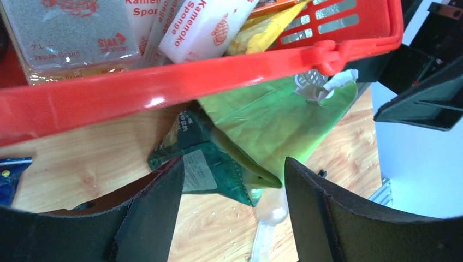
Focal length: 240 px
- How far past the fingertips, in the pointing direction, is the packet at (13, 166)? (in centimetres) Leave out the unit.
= 2.8
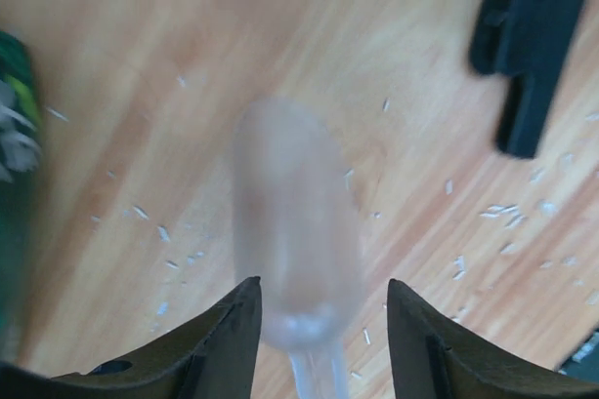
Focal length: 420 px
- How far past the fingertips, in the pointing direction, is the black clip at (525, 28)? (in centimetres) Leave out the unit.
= 9.9
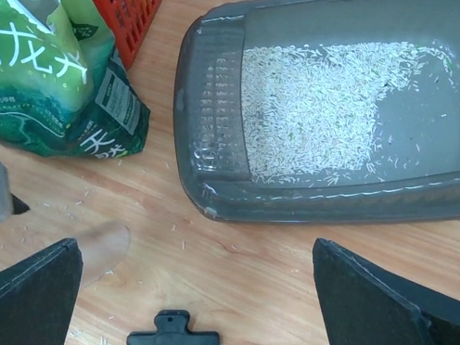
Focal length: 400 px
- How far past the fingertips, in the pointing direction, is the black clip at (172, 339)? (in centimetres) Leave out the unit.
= 7.9
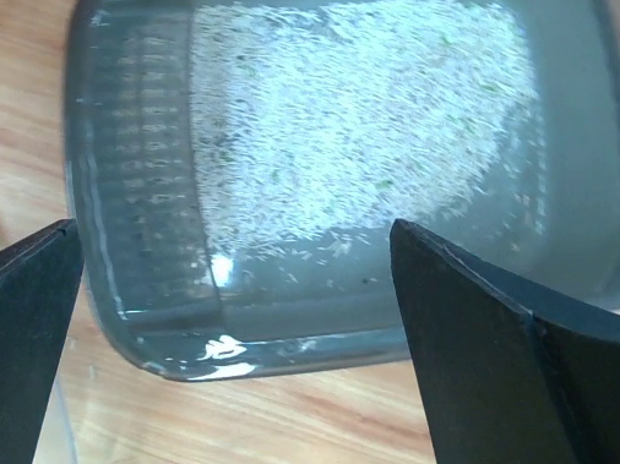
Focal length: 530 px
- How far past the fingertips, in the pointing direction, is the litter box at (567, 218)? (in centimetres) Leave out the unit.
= 13.4
